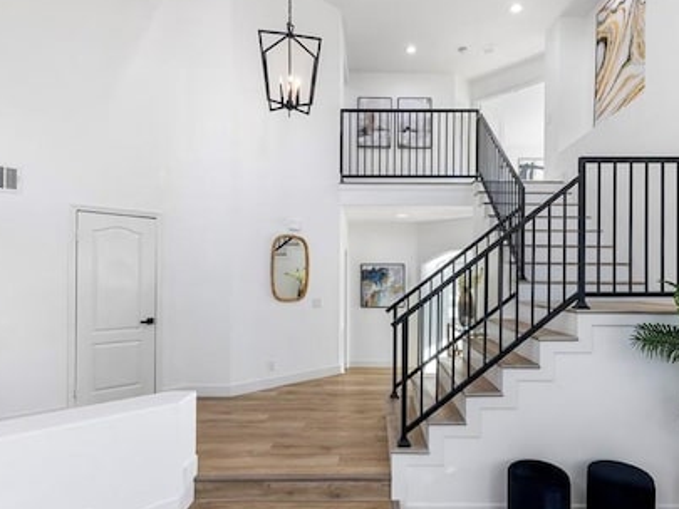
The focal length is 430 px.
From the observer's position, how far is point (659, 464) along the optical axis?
2631 mm

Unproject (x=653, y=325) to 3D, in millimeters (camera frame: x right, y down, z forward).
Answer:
(2014, 459, 2567)

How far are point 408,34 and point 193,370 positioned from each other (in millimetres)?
5981

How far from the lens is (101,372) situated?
4.70m

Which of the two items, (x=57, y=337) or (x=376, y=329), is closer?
(x=57, y=337)

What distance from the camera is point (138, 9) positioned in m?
5.09

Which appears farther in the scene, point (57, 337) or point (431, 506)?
point (57, 337)

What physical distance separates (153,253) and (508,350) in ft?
13.2

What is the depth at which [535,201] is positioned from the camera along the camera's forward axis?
5.20m

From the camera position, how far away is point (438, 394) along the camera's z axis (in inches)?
129

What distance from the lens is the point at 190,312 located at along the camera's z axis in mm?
5107

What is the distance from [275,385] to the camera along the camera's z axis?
534 cm

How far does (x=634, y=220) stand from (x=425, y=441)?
10.7 ft

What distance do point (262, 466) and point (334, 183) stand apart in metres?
4.01

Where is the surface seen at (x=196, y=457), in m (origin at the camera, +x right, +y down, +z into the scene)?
(-1.00, 1.46, 3.11)

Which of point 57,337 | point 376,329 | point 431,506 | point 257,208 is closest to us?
point 431,506

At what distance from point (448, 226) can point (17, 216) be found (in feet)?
18.9

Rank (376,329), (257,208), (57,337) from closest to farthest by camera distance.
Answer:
(57,337), (257,208), (376,329)

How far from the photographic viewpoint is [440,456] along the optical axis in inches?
108

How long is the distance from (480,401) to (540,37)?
6616 millimetres

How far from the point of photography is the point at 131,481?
8.49ft

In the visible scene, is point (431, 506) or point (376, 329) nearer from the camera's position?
point (431, 506)

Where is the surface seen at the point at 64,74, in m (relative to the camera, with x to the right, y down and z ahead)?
(-2.67, -1.75, 4.62)
